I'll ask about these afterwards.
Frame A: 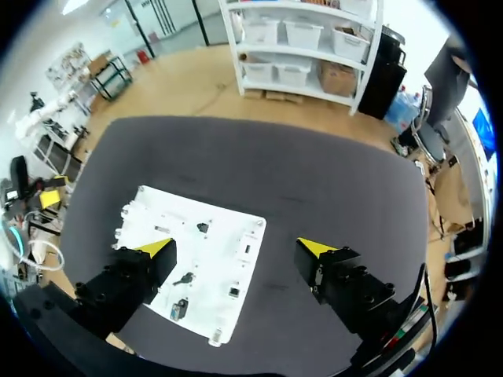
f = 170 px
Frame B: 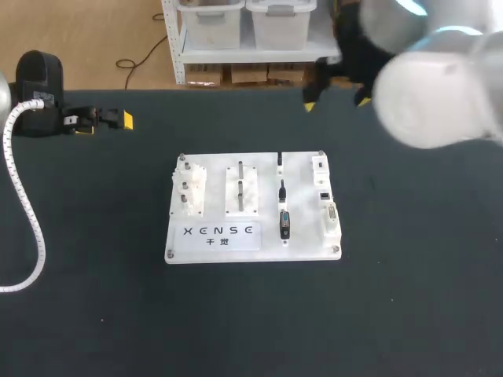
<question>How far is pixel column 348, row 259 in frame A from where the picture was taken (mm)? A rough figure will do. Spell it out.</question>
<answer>sixty-four millimetres</answer>
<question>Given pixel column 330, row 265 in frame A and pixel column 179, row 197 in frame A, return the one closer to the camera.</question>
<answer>pixel column 330, row 265 in frame A</answer>
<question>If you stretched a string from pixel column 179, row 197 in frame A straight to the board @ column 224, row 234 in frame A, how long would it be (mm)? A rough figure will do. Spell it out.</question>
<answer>one hundred twenty-four millimetres</answer>
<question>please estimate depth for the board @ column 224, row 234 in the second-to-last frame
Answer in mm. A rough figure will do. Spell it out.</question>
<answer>two hundred eighty-one millimetres</answer>
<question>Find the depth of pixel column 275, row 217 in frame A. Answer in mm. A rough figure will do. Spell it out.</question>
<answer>two hundred eighty-eight millimetres</answer>
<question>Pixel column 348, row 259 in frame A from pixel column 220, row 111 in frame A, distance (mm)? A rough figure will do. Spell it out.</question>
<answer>one thousand four hundred eighty millimetres</answer>
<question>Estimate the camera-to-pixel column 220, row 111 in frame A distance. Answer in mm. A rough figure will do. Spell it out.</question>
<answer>one thousand three hundred sixty millimetres</answer>
